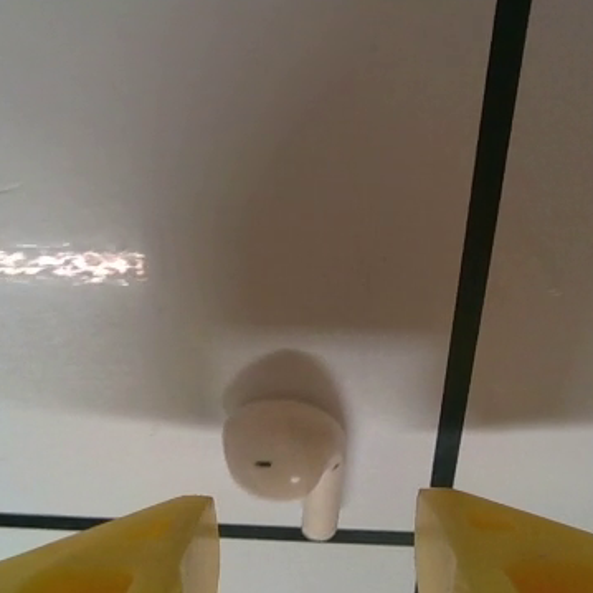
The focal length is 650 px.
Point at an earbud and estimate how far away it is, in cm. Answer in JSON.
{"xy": [284, 445], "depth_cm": 9.7}
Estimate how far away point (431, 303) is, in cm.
9.4
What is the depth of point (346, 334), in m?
0.10
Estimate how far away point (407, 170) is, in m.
0.09
